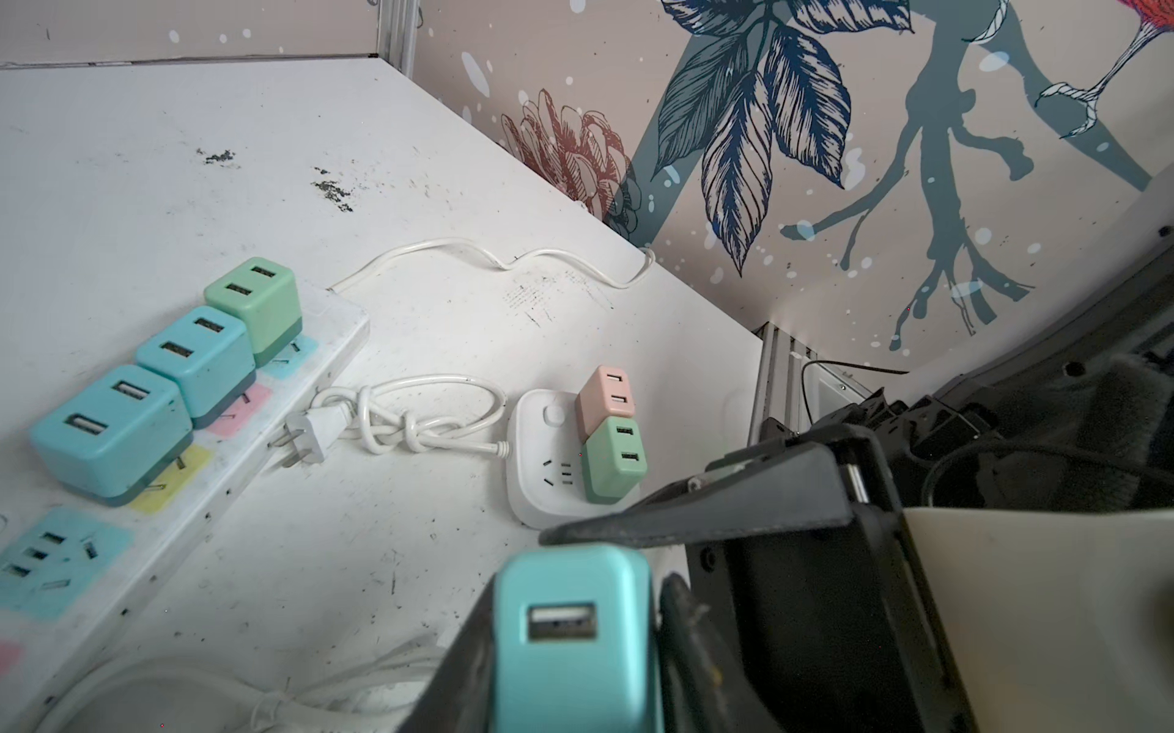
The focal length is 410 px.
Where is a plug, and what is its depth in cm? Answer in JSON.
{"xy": [575, 634], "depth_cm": 7.0}
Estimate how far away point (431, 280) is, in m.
0.40
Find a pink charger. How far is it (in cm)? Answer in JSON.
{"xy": [604, 393], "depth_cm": 29.1}
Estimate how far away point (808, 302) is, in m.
0.61
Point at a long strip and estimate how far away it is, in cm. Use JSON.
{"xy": [337, 330], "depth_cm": 28.8}
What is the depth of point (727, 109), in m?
0.52
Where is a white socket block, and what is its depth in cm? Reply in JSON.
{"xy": [546, 437], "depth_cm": 30.5}
